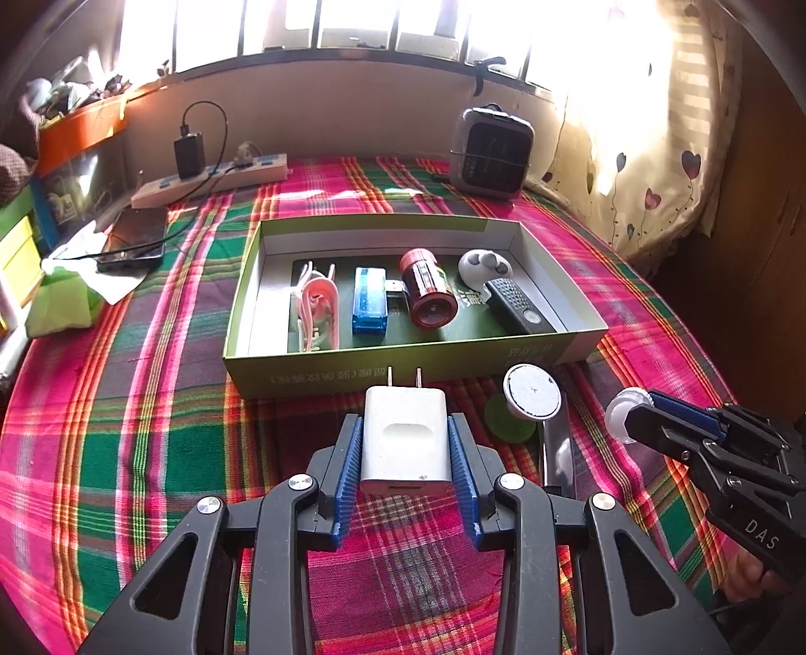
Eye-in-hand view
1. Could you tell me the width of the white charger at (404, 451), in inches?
1.2 inches wide.
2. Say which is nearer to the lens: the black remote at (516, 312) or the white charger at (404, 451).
I'd say the white charger.
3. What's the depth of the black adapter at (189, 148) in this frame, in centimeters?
Looks like 30.1 centimeters.
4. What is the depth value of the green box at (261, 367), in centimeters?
Somewhere near 13.7 centimeters.
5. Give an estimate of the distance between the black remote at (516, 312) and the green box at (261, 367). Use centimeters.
Roughly 15.9 centimeters in a straight line.
